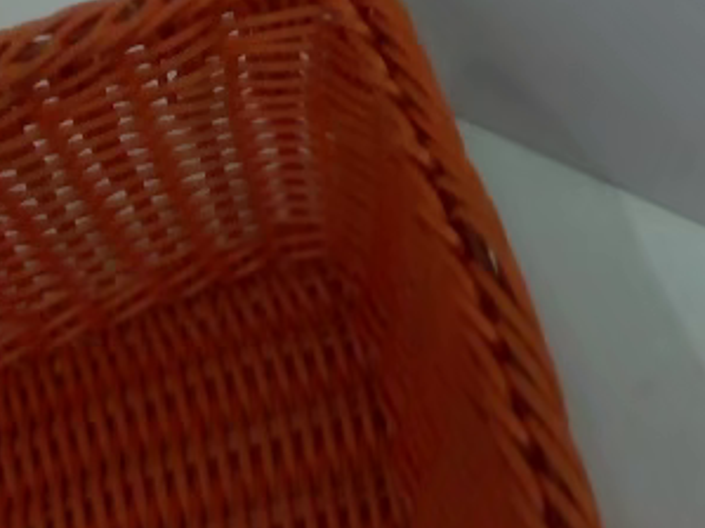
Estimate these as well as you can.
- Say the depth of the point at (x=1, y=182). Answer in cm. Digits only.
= 38.2
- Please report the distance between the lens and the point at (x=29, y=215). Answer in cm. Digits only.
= 39.2
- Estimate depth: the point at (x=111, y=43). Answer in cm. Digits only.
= 35.8
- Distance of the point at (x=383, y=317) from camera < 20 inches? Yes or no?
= yes
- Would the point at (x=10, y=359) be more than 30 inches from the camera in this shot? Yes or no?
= no
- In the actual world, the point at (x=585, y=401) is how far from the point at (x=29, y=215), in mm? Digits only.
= 157
